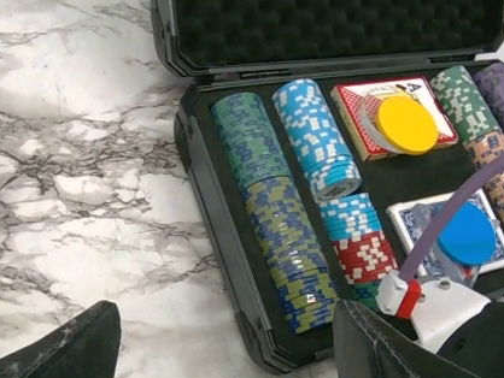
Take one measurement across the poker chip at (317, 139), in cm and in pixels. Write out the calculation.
Physical span ~ 3.5 cm
Endpoints: (293, 150), (338, 130)
Apparent span = sqrt((338 - 293)**2 + (150 - 130)**2) = 49 px
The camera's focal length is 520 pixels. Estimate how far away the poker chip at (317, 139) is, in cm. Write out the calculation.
Distance from the camera = focal length * physical span / apparent span = 520 * 3.5 / 49 = 37.1 cm
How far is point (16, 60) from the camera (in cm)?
39.5
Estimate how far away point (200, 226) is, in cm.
38.9
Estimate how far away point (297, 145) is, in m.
0.374
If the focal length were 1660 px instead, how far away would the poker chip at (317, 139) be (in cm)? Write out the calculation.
Distance from the camera = focal length * physical span / apparent span = 1660 * 3.5 / 49 = 118.6 cm
